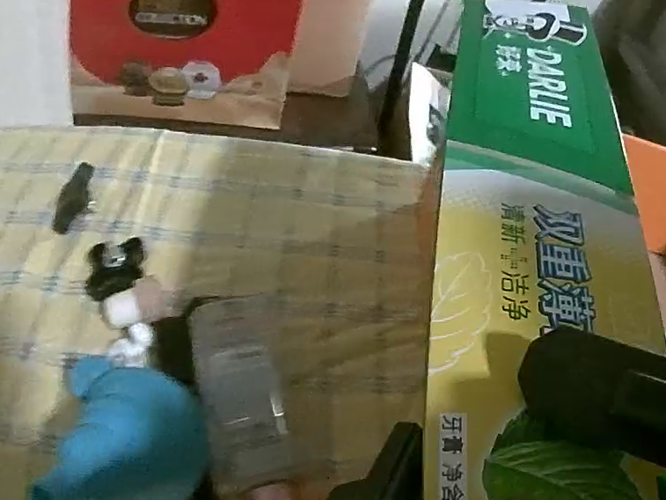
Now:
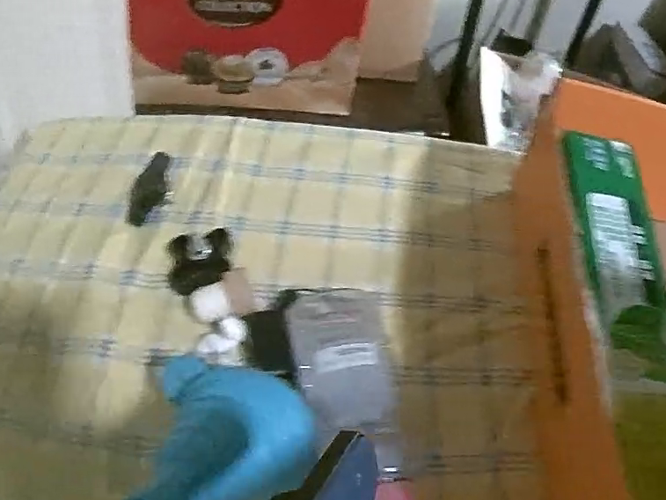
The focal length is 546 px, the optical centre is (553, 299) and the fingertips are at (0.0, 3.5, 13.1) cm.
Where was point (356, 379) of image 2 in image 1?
[250, 382]
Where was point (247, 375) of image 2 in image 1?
[147, 376]
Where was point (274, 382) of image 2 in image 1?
[172, 384]
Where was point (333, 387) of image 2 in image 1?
[226, 390]
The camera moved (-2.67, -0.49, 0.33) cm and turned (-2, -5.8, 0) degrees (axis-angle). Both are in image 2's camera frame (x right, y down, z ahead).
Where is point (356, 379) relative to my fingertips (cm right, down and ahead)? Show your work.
In image 1: (250, 382)
Lens distortion: too large to triangulate
Depth ≈ 21.8 cm
Right of the camera ≈ -8.3 cm
Down from the camera ≈ 3.4 cm
Offset = (right, down, depth) - fingertips = (-8.3, 3.4, 21.8) - (0.0, 3.5, 13.1) = (-8.3, -0.1, 8.7) cm
Would the fingertips close on that exact spot? no
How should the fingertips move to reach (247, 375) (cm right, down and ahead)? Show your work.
In image 1: (147, 376)
Lens distortion: too large to triangulate
Depth ≈ 17.7 cm
Right of the camera ≈ -11.2 cm
Down from the camera ≈ 2.8 cm
Offset = (right, down, depth) - fingertips = (-11.2, 2.8, 17.7) - (0.0, 3.5, 13.1) = (-11.2, -0.7, 4.6) cm
Would the fingertips close on that exact spot? no
